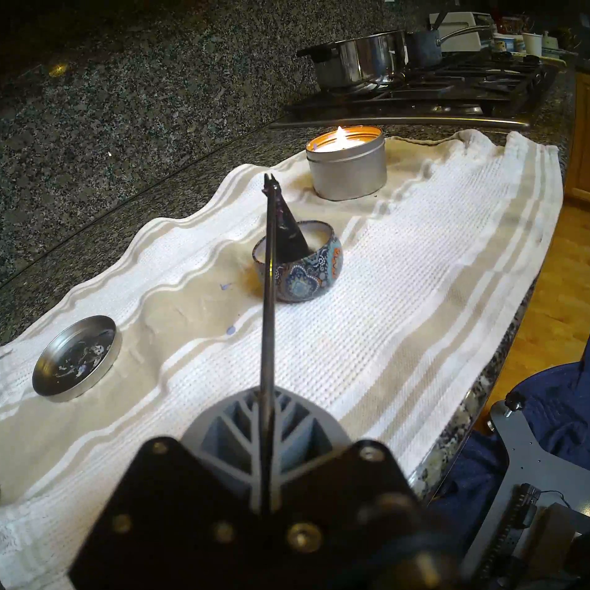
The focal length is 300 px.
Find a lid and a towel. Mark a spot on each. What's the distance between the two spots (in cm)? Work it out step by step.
Lid: at (82, 352), depth ≈ 23.9 cm
Towel: at (445, 250), depth ≈ 20.4 cm
Difference across the image ≈ 29.3 cm
Depth difference = 23.9 - 20.4 = 3.5 cm
Total distance = sqrt(difference across the image^2 + depth difference^2) = sqrt(29.3^2 + 3.5^2) = 29.5 cm
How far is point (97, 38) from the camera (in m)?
0.412
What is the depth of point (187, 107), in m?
0.570
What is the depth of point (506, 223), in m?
0.204
